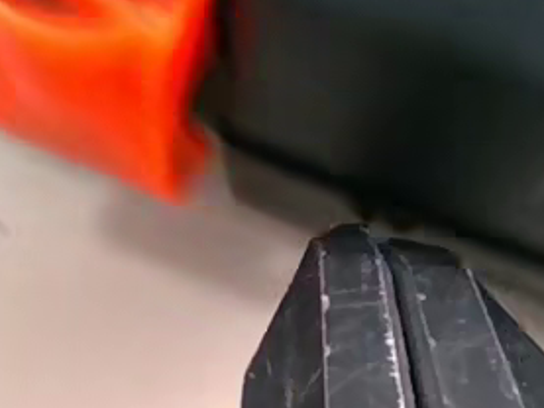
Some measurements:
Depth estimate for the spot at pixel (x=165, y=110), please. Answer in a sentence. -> The depth is 7.7 cm.
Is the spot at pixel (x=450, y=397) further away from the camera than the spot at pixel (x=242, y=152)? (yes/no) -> no
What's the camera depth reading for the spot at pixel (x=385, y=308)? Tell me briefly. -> 7.2 cm or so.
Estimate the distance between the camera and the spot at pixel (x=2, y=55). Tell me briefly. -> Approximately 7.4 cm.
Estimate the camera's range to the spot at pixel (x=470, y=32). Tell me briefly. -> 6.4 cm or so.
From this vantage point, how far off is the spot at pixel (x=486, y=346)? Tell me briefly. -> Estimated at 6.8 cm.
